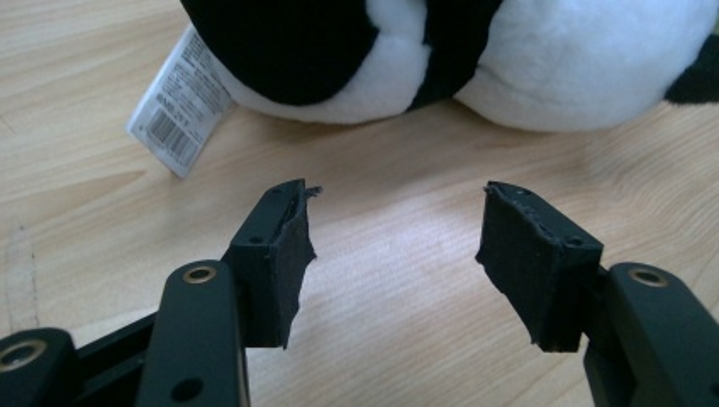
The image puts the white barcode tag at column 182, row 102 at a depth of 15.9 cm.
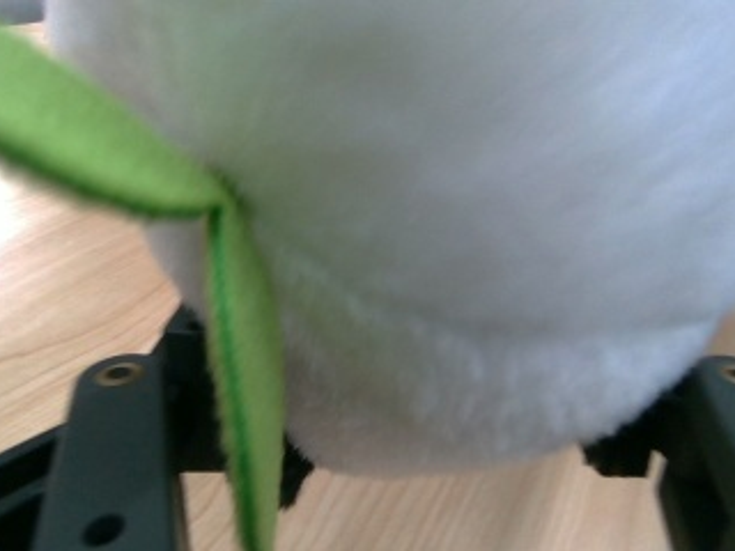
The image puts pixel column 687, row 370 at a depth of 7.1 cm.
